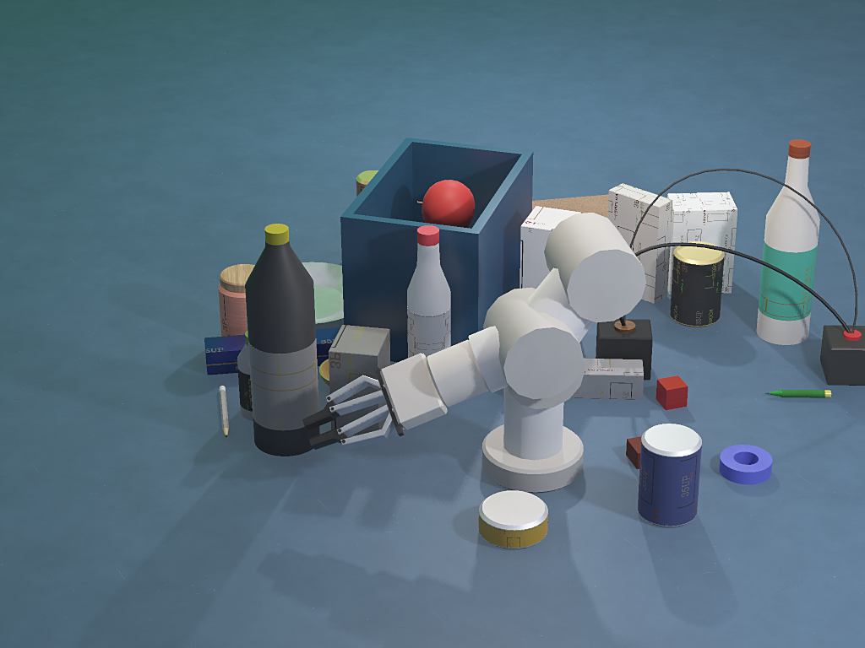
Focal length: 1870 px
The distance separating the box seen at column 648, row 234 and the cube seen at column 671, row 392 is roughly 0.33 m.
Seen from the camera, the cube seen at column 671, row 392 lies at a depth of 2.55 m.
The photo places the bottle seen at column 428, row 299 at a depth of 2.55 m.
